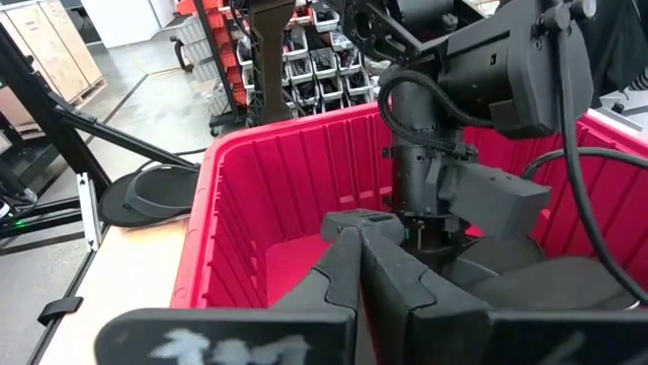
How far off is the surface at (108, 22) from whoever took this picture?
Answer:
479.1 cm
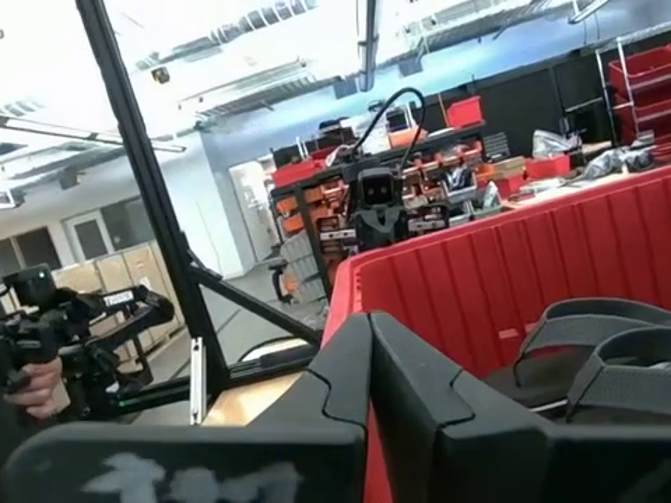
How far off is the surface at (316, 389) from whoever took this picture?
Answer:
6.7 cm
